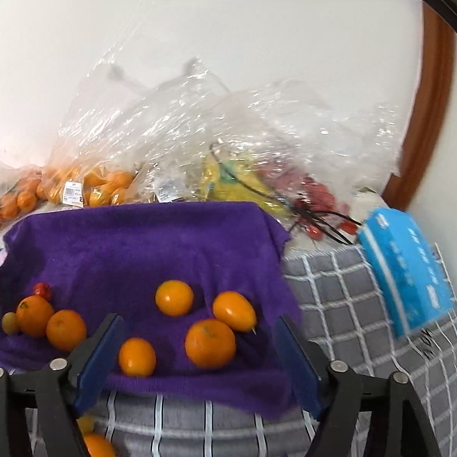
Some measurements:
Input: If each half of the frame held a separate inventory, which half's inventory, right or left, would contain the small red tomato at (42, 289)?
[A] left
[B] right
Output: A
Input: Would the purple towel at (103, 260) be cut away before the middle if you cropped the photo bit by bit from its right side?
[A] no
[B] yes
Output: A
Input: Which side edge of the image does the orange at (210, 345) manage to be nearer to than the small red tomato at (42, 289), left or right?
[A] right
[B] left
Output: A
